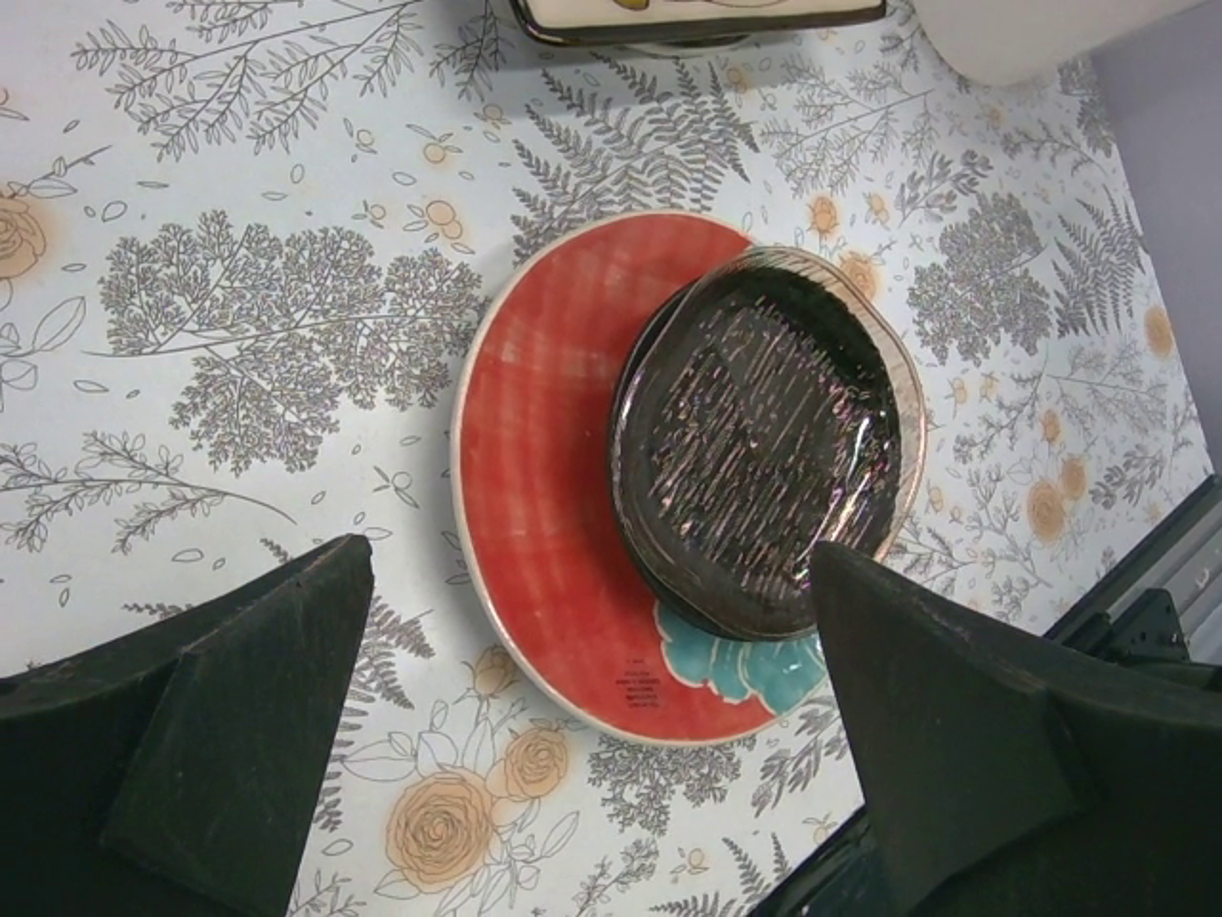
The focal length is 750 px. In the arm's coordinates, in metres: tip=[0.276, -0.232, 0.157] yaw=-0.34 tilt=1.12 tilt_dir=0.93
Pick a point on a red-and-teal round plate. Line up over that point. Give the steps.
Red-and-teal round plate: pixel (569, 606)
Going straight down, the gripper lands at: (393, 567)
Gap right in the image: about 0.062 m
Gap up in the image: about -0.013 m
Image right, in the arm's axes = (cos(yaw), sin(yaw)) = (cos(-0.34), sin(-0.34)) = (0.943, -0.333)
Image up, in the arm's axes = (-sin(yaw), cos(yaw)) = (0.333, 0.943)
Move = gap right * image right + gap up * image up = 0.062 * (0.943, -0.333) + (-0.013) * (0.333, 0.943) = (0.054, -0.033) m
Goal = tip + move = (0.276, -0.232) + (0.054, -0.033) = (0.330, -0.265) m
Distance to move = sqrt(0.054^2 + (-0.033)^2) = 0.063 m
Lined up already (within 0.02 m)? 0.063 >= 0.02, so no
